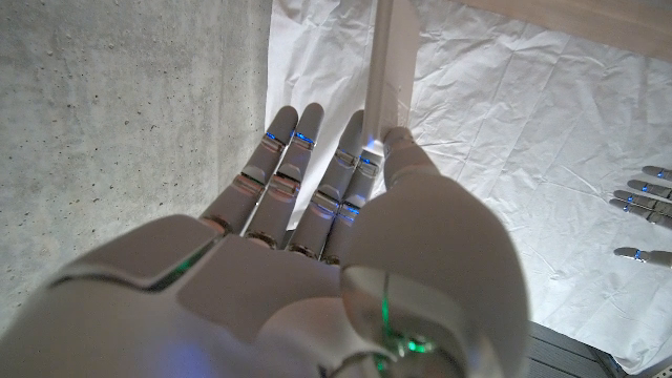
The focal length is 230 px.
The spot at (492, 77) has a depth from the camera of 66.5 cm.
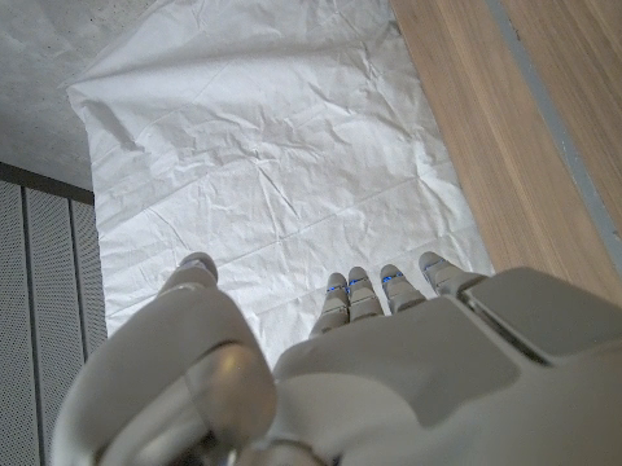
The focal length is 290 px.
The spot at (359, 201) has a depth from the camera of 57.1 cm.
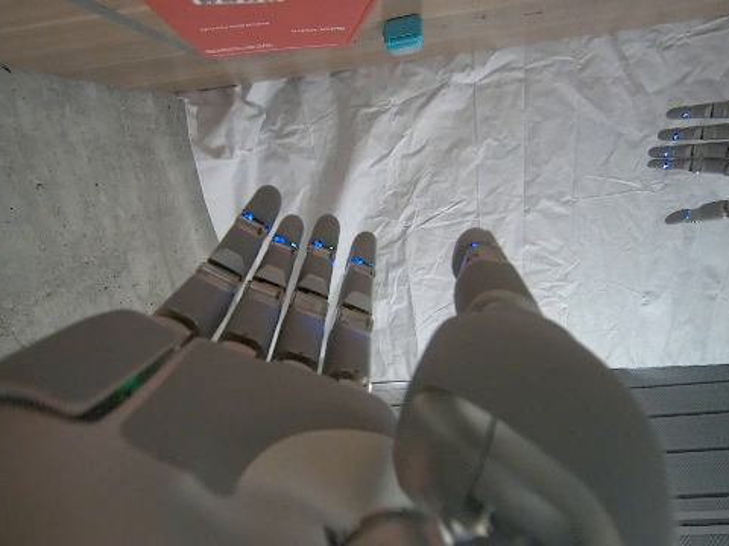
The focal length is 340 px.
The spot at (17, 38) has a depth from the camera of 33.4 cm.
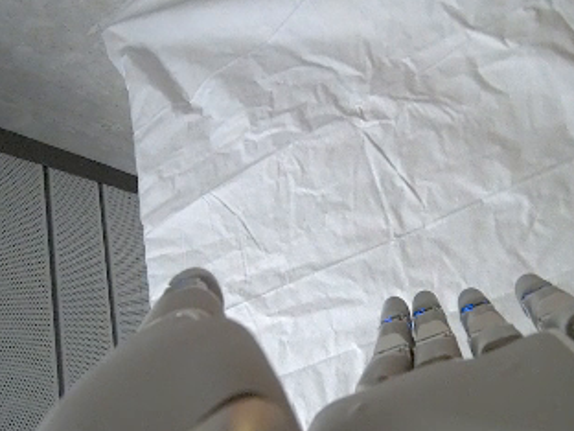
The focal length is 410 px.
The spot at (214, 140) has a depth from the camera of 79.0 cm.
